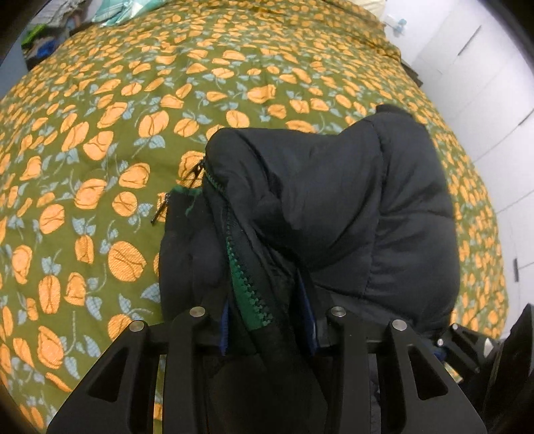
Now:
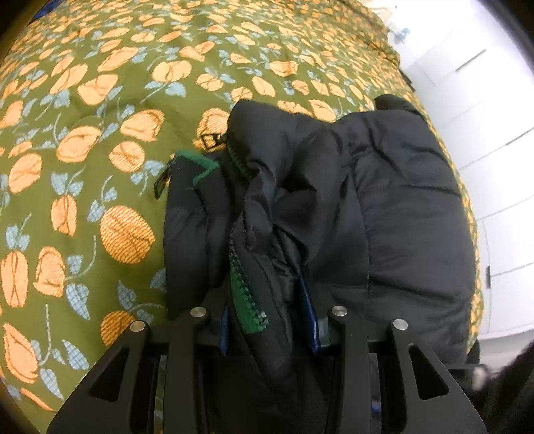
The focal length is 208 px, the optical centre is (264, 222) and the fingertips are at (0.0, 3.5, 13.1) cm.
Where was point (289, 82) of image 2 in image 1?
[265, 109]
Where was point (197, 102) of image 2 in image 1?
[175, 149]
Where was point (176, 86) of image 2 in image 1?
[157, 139]
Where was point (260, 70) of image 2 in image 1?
[236, 103]
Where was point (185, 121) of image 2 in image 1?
[167, 167]
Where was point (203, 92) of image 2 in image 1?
[180, 139]
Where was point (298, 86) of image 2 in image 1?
[274, 111]
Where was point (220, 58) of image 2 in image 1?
[197, 100]
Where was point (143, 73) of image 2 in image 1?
[131, 129]
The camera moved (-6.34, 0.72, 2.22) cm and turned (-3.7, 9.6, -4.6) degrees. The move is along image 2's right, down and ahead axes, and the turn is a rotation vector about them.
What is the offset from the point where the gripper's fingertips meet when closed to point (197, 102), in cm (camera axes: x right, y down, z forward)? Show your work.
Match in image 1: (175, 149)
Lens distortion: noticeable, but triangulation still works here
Without the rotation = (175, 149) rotated by (3.7, -9.6, 4.6) degrees = (135, 117)
Parallax in x = 135 - 197 = -62 px
Pixels from centre = 135 - 264 = -129 px
Depth = (focal length * move right - pixels from centre * move ahead) / parallax = (208 * (-6.34) - (-129) * 2.22) / (-62) = (-1318.72 - (-286.38)) / (-62) = -1032.34 / (-62) = 16.7 cm
Right of the camera ≈ -6.4 cm
Down from the camera ≈ -11.4 cm
Offset = (right, down, depth) - fingertips = (-6.4, -11.4, 16.7) - (0.0, 3.5, 13.1) = (-6.4, -14.9, 3.6) cm
If I closed now, would that point be between the fingertips? no
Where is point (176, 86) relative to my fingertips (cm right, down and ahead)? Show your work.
Match in image 1: (157, 139)
Lens distortion: noticeable, but triangulation still works here
Without the rotation = (157, 139) rotated by (3.7, -9.6, 4.6) degrees = (113, 102)
Parallax in x = 113 - 176 = -63 px
Pixels from centre = 113 - 264 = -151 px
Depth = (focal length * move right - pixels from centre * move ahead) / parallax = (208 * (-6.34) - (-151) * 2.22) / (-63) = (-1318.72 - (-335.22)) / (-63) = -983.5 / (-63) = 15.6 cm
Right of the camera ≈ -8.6 cm
Down from the camera ≈ -13.2 cm
Offset = (right, down, depth) - fingertips = (-8.6, -13.2, 15.6) - (0.0, 3.5, 13.1) = (-8.6, -16.7, 2.5) cm
If I closed now, would that point be between the fingertips? no
